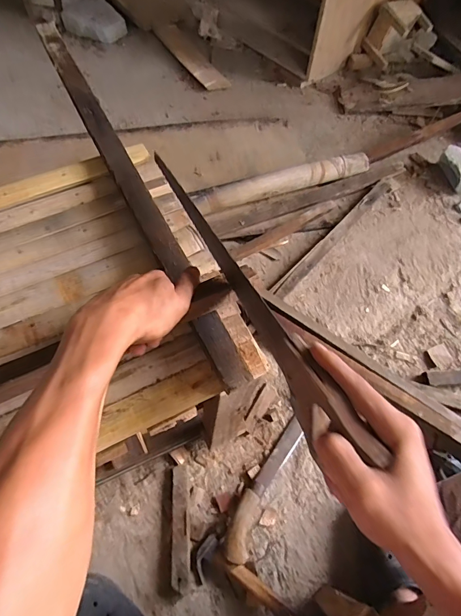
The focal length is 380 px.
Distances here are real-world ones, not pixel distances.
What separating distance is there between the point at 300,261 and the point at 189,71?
83.2cm

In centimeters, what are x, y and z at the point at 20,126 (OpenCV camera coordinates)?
(-62.9, -54.1, 115.0)

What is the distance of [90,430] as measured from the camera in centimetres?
24.1

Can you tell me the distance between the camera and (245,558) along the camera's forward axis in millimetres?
667

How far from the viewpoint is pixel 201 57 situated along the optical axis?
1360 millimetres

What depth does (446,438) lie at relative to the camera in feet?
2.525

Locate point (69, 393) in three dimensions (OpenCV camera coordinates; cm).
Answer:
(-10.2, 5.5, 24.5)

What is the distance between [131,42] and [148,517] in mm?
1542

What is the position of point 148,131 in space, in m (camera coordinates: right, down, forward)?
(-0.243, -0.524, 1.144)

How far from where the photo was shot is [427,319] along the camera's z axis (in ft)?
3.083

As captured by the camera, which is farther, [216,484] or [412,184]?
[412,184]

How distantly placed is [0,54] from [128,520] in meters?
1.533

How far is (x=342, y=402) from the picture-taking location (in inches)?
11.18

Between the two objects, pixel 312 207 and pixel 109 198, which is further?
pixel 312 207

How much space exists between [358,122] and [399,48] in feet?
1.216

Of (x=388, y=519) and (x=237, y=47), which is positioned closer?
(x=388, y=519)

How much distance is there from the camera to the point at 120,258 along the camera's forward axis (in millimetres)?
462

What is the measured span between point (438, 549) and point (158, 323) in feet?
0.853

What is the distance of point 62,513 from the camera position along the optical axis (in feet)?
0.665

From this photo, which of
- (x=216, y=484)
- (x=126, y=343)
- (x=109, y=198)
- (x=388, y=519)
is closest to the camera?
(x=388, y=519)

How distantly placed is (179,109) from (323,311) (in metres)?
0.823

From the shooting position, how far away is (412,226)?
1.039 m

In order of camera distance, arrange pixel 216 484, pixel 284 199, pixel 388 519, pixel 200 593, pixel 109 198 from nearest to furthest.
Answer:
pixel 388 519 → pixel 109 198 → pixel 200 593 → pixel 216 484 → pixel 284 199
